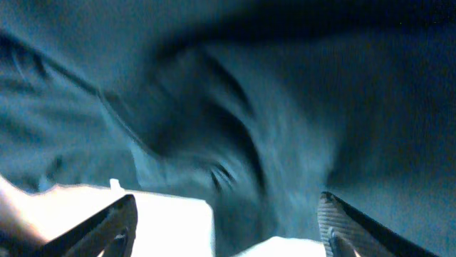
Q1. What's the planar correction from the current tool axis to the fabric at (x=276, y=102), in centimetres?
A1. Right: 2.9 centimetres / up: 2.9 centimetres

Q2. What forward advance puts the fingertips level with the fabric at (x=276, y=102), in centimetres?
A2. 5.5 centimetres

